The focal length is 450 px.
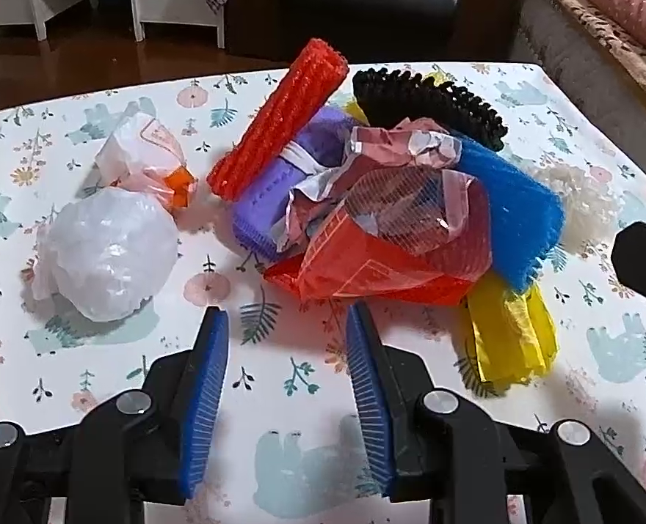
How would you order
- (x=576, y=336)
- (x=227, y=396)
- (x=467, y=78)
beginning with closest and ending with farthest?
(x=227, y=396), (x=576, y=336), (x=467, y=78)

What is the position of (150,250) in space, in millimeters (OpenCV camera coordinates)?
(-72, -4, 181)

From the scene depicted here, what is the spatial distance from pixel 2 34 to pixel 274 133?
221.9cm

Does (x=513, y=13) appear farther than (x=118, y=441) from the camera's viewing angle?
Yes

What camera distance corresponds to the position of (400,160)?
175 mm

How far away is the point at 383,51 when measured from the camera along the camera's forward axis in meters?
1.26

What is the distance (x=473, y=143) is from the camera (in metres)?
0.19

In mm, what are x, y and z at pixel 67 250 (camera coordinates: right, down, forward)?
(-103, -2, 164)

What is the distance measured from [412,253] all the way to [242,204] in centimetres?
9.9

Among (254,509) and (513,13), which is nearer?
(254,509)

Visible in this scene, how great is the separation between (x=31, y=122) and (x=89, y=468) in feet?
1.01

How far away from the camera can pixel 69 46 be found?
4.806 feet

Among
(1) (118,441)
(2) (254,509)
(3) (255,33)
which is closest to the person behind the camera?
(1) (118,441)

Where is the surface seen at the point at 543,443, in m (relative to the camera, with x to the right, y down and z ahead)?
(0.043, 0.036, 0.075)

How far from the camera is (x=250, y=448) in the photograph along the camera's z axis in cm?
16.7

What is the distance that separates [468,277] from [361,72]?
11.6 cm

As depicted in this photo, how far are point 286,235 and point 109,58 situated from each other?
5.226 feet

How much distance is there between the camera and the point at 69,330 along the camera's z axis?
0.19 metres

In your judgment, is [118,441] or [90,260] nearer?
[118,441]

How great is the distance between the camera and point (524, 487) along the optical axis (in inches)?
2.83

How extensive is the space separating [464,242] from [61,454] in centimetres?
16.3

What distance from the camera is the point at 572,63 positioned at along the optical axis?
2.518 feet

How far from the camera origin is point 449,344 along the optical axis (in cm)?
20.7
